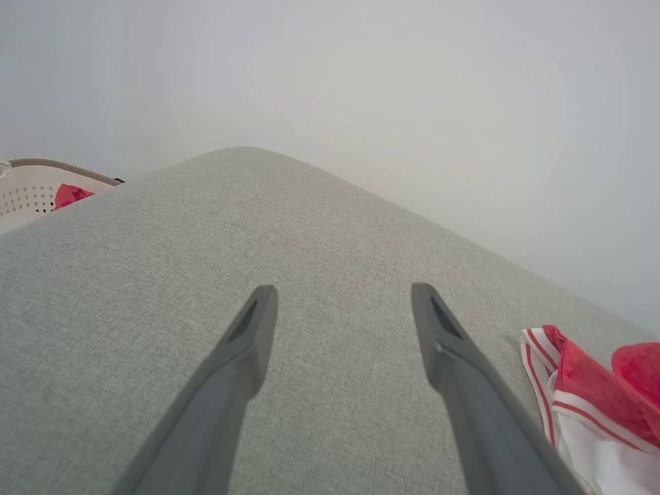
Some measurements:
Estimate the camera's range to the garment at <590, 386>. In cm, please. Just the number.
23.9
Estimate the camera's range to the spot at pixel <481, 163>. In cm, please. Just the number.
62.0
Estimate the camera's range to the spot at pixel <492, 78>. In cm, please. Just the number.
54.4
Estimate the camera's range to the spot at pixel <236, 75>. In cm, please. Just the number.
67.2
